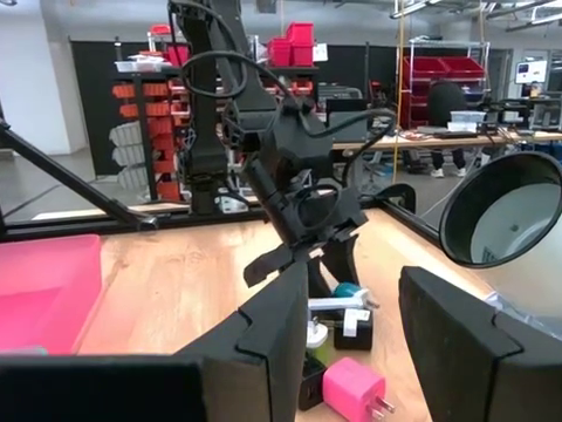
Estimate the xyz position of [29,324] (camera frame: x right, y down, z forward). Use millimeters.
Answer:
(-281, 127, 449)

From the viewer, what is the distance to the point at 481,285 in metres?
0.462

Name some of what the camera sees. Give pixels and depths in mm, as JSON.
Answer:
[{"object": "pink-red plug", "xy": [349, 393], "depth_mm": 276}]

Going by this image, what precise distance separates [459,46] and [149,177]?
4.098m

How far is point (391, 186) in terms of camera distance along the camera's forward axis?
79.9cm

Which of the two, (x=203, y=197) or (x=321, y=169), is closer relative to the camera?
(x=321, y=169)

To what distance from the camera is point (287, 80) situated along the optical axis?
222.0cm

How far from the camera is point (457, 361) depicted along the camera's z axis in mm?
67

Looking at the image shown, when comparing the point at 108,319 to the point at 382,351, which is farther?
the point at 108,319

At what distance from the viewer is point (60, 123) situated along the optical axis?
4.518m

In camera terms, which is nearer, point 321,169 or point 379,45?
point 321,169

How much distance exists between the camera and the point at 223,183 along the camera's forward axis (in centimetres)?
75.3

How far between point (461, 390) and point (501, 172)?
0.992 feet

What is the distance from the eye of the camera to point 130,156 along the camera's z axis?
2.637m

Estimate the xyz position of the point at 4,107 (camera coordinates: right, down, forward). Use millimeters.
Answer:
(-3026, -1138, 4426)

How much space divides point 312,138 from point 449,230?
0.160 m

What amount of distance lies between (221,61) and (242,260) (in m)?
0.281

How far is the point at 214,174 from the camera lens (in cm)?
72.6
